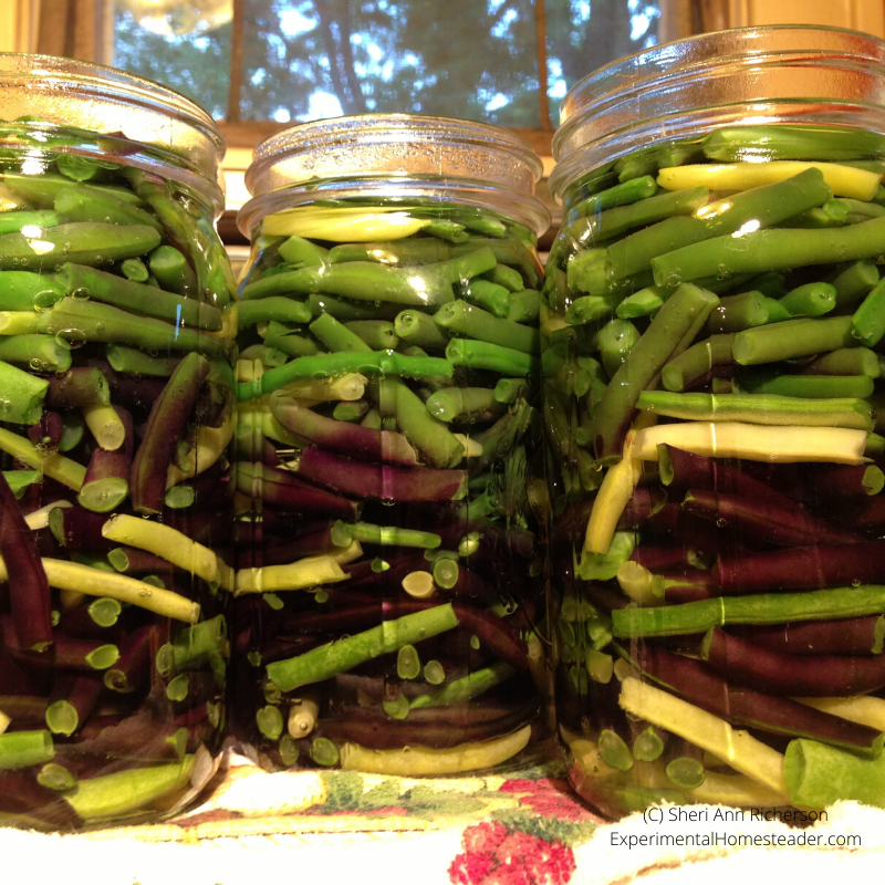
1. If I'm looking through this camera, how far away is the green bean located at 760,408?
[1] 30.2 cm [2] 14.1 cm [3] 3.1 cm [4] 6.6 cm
1
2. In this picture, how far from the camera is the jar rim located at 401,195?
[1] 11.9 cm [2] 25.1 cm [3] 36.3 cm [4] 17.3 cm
3
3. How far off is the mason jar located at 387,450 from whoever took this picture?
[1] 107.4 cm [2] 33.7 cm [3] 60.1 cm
2
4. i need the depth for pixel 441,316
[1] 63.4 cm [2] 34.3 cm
2
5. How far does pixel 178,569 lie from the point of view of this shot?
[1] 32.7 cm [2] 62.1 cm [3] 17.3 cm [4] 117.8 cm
1
